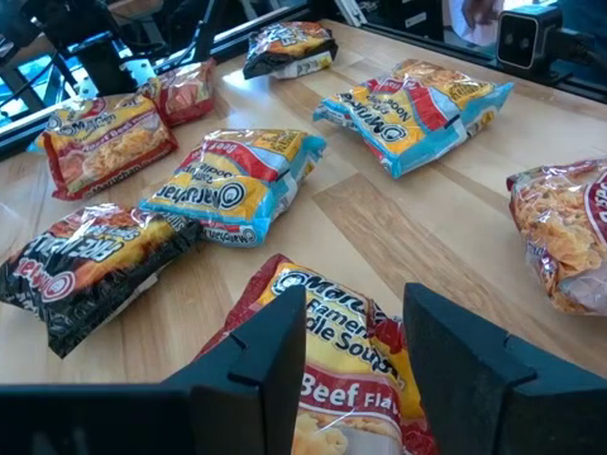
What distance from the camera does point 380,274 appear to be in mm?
251

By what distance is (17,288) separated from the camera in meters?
0.307

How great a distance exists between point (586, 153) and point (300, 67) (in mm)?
355

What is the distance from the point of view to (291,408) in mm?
83

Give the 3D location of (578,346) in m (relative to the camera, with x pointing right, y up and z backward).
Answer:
(0.128, -0.055, -0.184)

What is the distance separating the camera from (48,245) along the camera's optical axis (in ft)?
1.029

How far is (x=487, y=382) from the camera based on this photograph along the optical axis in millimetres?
62

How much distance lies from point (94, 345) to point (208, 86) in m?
0.368

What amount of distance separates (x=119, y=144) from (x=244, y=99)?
0.168m

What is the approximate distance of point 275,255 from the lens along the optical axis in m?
0.266

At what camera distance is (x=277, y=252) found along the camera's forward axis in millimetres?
294

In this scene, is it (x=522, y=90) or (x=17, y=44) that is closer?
(x=522, y=90)

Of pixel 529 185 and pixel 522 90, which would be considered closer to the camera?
pixel 529 185

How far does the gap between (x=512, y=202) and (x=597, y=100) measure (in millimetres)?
173

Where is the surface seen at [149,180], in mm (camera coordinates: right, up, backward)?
(-164, 50, -441)

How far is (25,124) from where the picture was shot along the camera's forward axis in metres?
0.680

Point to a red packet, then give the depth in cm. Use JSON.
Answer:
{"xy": [342, 378], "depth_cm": 17.3}

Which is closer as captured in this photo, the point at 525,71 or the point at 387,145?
the point at 387,145
